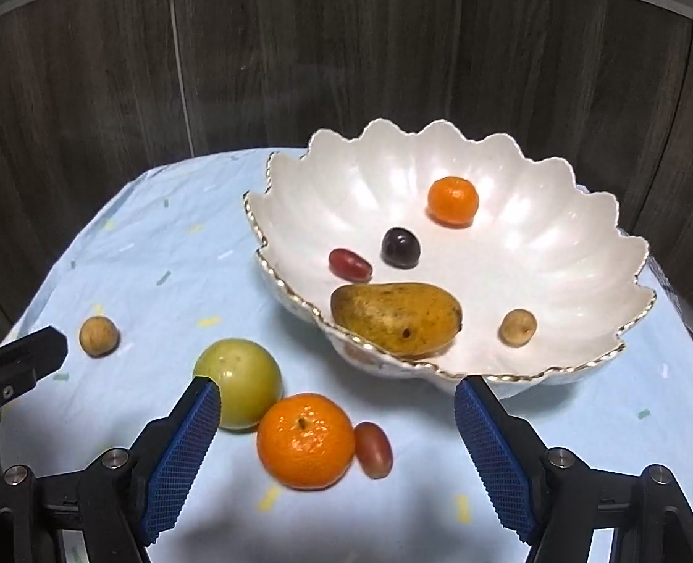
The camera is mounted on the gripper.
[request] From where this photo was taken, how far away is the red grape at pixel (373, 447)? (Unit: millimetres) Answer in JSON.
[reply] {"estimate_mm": 171}
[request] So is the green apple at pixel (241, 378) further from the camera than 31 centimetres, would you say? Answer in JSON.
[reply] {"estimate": false}
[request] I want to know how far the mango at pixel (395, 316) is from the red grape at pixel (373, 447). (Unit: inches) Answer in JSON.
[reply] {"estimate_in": 2.6}
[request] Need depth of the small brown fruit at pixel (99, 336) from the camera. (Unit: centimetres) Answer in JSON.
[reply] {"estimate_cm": 20.4}
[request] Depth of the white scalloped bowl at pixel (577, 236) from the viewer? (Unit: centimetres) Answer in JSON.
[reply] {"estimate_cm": 27.1}
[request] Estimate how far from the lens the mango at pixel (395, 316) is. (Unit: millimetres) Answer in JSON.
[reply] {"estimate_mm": 189}
